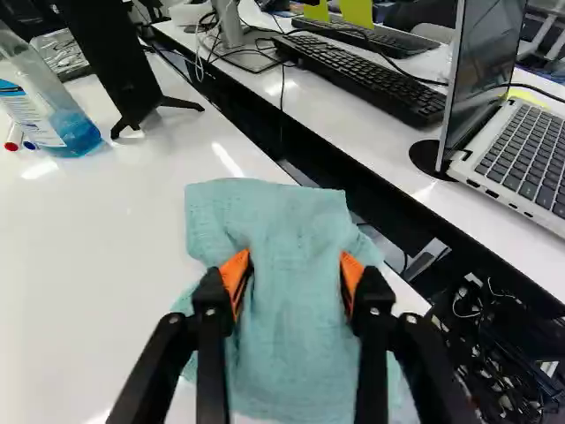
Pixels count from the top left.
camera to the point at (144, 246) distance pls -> about 225 millimetres
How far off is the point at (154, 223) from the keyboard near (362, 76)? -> about 426 millimetres
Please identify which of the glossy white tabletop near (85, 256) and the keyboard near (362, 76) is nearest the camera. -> the glossy white tabletop
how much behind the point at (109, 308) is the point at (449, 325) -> about 543 millimetres
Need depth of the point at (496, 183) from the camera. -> about 241 millimetres
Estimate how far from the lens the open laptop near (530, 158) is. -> about 270 millimetres
